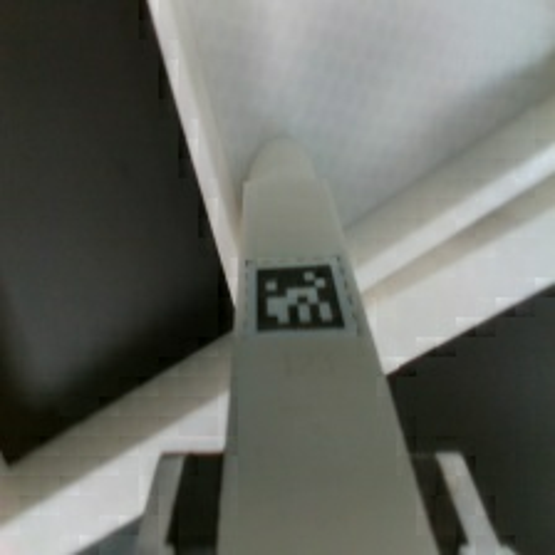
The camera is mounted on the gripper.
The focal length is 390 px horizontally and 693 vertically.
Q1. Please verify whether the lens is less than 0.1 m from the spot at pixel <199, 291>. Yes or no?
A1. No

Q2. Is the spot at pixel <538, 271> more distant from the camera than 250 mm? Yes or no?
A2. No

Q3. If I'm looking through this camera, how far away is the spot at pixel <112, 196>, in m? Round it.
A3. 0.17

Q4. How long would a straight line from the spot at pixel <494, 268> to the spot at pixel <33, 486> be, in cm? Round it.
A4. 21

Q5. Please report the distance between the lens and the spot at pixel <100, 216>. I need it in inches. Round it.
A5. 7

